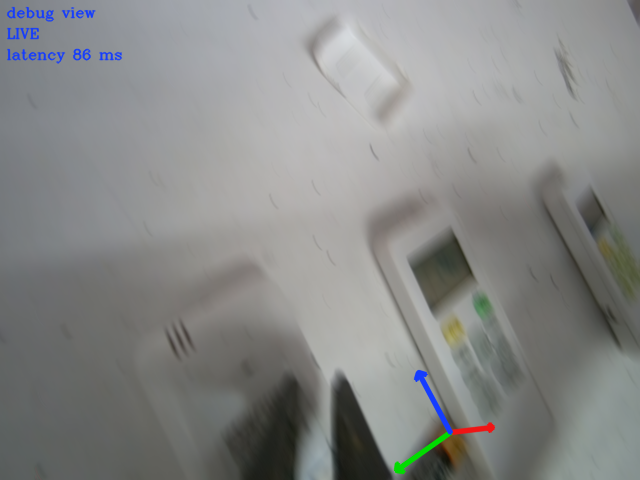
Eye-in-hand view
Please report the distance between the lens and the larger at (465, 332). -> approx. 137 mm
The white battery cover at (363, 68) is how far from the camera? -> approx. 159 mm
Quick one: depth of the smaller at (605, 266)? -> approx. 202 mm
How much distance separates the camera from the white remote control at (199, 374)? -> approx. 90 mm
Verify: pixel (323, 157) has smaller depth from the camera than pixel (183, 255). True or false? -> false
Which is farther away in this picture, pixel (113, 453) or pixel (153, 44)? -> pixel (153, 44)
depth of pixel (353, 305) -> approx. 132 mm
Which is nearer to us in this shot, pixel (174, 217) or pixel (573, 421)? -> pixel (174, 217)
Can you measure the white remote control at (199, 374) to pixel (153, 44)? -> approx. 130 mm
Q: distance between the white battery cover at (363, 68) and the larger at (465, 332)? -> approx. 148 mm
